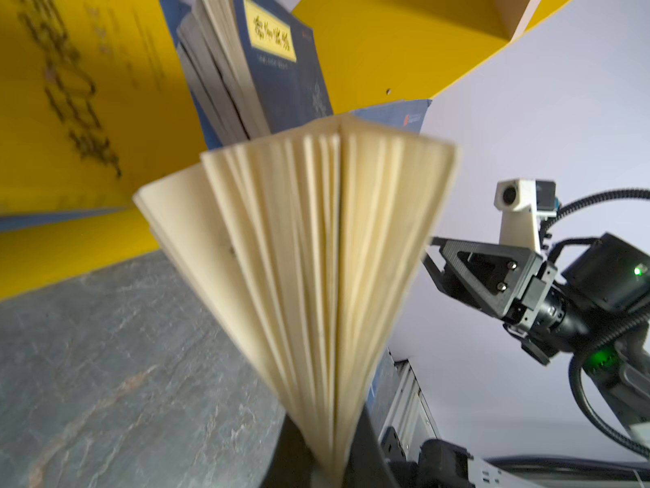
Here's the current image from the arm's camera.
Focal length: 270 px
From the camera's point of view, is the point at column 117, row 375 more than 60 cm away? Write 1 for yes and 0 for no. 0
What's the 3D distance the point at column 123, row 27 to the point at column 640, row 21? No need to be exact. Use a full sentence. The real-world distance between the point at column 123, row 27 and the point at column 640, row 21 is approximately 76 cm.
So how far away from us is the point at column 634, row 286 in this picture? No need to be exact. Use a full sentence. In this image, the depth of the point at column 634, row 286 is roughly 25 cm.
